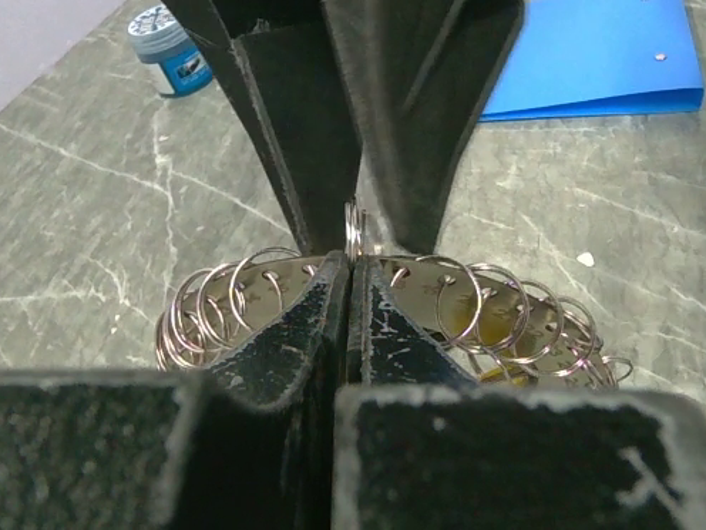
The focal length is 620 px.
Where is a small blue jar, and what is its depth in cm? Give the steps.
Position in the image: (167, 52)
Opposite edges: (141, 13), (191, 92)
Size in the image = √((191 - 141)² + (92 - 13)²) = 93 px
True size ≈ 8.8 cm
Distance = focal length · true size / size in the image = 620 · 8.8 / 93 = 58.7 cm
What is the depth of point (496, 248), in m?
0.381
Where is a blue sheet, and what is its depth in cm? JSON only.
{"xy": [585, 70], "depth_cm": 46.0}
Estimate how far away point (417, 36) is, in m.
0.155
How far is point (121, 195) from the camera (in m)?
0.512
